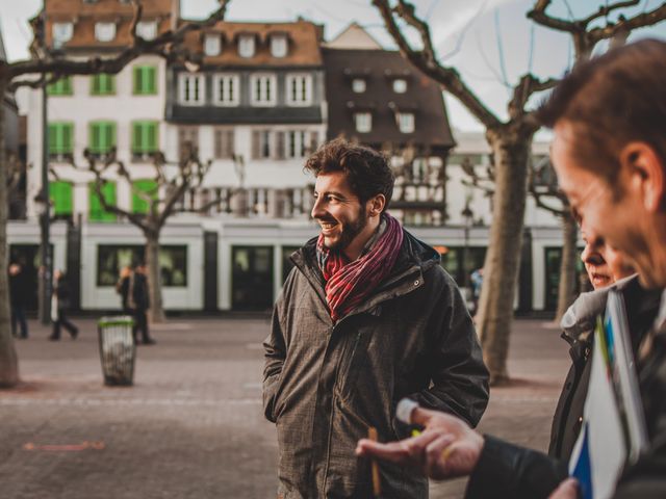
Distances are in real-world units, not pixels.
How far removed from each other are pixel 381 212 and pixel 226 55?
4583 centimetres

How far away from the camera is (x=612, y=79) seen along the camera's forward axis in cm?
126

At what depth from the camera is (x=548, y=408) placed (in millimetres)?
11125

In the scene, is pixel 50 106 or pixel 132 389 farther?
pixel 50 106

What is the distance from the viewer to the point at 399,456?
1.57 metres

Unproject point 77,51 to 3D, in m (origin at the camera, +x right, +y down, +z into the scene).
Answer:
(-13.21, -10.25, 47.06)

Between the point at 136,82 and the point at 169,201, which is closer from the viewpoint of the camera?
the point at 169,201

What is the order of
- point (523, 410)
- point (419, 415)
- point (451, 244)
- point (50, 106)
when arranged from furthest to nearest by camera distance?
point (50, 106), point (451, 244), point (523, 410), point (419, 415)

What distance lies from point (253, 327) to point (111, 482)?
20369 mm

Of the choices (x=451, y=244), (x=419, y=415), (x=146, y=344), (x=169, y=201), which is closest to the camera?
(x=419, y=415)

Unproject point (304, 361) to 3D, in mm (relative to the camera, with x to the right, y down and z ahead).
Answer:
(-97, 378, 3072)

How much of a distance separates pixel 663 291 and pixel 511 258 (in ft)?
38.5

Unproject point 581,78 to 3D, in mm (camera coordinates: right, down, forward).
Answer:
(362, -250, 1328)

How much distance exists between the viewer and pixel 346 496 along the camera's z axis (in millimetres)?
2891

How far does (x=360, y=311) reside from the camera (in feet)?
9.84

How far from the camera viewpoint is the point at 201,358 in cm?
1761

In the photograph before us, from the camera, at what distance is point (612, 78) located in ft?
4.14

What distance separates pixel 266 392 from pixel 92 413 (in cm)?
789

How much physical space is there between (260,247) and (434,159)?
18.1 m

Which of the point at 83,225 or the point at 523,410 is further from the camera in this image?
the point at 83,225

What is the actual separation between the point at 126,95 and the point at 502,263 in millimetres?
36201

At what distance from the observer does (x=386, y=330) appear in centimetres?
303

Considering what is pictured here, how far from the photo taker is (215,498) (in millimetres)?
6863
